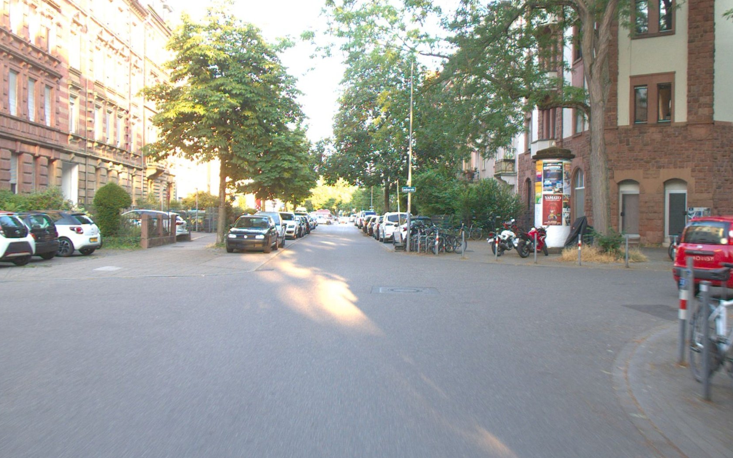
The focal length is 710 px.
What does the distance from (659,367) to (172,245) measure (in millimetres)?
26326

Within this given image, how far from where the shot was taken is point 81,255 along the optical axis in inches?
917

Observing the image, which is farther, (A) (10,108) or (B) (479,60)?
(A) (10,108)

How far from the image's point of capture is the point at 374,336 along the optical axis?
8.66 metres

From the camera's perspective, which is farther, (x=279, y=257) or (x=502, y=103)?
(x=502, y=103)

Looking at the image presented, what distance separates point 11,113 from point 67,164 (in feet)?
29.4

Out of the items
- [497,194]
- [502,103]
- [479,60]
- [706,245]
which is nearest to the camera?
[706,245]

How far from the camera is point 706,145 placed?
3116 cm

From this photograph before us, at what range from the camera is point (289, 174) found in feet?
151

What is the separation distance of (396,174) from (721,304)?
1931 inches

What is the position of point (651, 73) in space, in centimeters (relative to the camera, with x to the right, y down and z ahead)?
(1302, -675, 3234)

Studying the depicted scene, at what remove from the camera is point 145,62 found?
53.3 metres

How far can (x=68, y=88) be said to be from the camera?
38243 mm

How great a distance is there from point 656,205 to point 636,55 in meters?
6.68

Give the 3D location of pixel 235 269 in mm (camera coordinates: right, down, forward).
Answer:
(-3687, 1088, 19900)

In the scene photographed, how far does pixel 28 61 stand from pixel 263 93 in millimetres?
11866

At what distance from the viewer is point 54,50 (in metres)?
36.4

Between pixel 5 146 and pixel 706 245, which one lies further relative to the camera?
pixel 5 146

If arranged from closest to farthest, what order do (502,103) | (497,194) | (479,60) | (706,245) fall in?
(706,245)
(479,60)
(502,103)
(497,194)

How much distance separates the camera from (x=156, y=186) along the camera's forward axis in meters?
56.8

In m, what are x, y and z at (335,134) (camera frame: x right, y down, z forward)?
(-2.58, -7.58, 59.42)

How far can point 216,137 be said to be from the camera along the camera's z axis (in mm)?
28378

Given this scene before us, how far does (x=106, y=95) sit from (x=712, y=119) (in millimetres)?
34143
